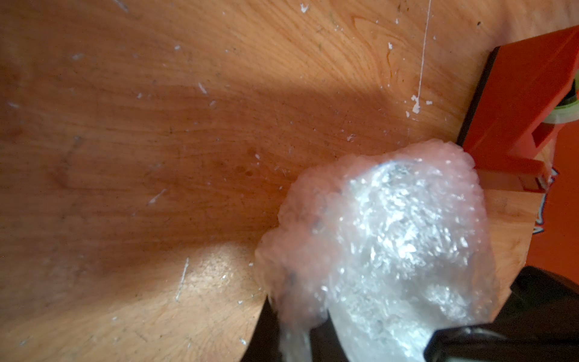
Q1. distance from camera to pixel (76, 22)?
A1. In camera coordinates, pixel (76, 22) has a depth of 7.5 centimetres.

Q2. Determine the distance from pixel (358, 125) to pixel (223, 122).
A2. Measured in 3D, the distance from pixel (358, 125) to pixel (223, 122) is 9.7 centimetres.

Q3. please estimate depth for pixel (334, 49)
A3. The camera's distance to pixel (334, 49) comes out to 13.2 centimetres.

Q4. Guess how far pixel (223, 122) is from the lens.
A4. Looking through the camera, pixel (223, 122) is about 10.6 centimetres away.

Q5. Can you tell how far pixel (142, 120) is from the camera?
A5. The depth of pixel (142, 120) is 8.9 centimetres.

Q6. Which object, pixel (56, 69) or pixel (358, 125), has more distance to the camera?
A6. For pixel (56, 69) versus pixel (358, 125), the deeper object is pixel (358, 125).

